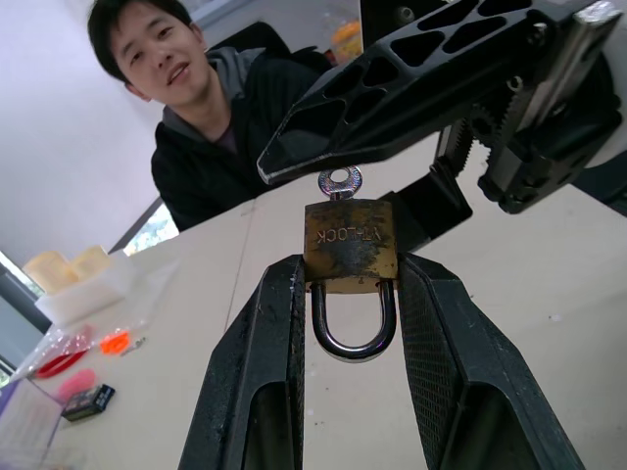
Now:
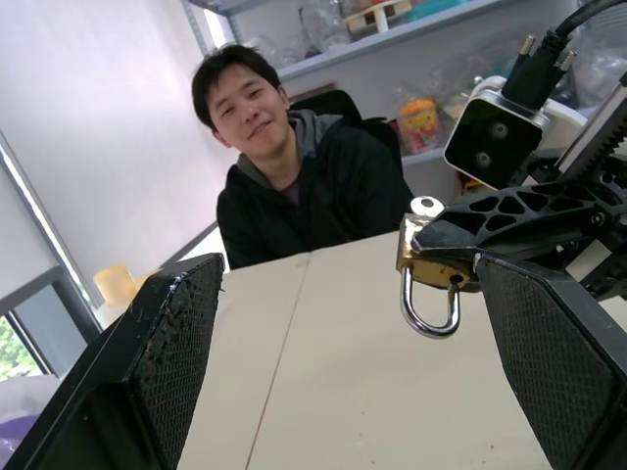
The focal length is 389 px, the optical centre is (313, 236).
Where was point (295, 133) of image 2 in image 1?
[217, 74]
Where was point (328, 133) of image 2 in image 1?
[253, 69]
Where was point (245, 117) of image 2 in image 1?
[157, 62]
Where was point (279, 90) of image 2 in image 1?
[192, 28]
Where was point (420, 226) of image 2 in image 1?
moved
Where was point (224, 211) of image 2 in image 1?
[160, 174]
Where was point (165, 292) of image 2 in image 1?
on the gripper
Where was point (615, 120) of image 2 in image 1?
moved
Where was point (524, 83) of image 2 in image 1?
moved
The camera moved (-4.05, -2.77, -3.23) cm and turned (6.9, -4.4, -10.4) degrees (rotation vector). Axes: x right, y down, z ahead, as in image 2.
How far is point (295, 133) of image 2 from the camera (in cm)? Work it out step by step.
In image 1: (217, 74)
Lens distortion: small
Corrected for the turn = (217, 74) rotated by (-6.9, 4.4, 10.4) degrees = (276, 117)
Parallax in x = 276 − 295 = -19 px
Pixels from centre = 276 − 313 = -37 px
Depth = (focal length × move right − pixels from centre × move ahead) / parallax = (389 × (-4.05) − (-37) × (-3.23)) / (-19) = (-1575.45 − 119.51) / (-19) = -1694.96 / (-19) = 89.2 cm
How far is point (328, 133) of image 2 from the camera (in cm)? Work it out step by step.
In image 1: (253, 69)
Lens distortion: small
Corrected for the turn = (253, 69) rotated by (-6.9, 4.4, 10.4) degrees = (310, 118)
Parallax in x = 310 − 328 = -18 px
Pixels from centre = 310 − 313 = -3 px
Depth = (focal length × move right − pixels from centre × move ahead) / parallax = (389 × (-4.05) − (-3) × (-3.23)) / (-18) = (-1575.45 − 9.69) / (-18) = -1585.14 / (-18) = 88.1 cm
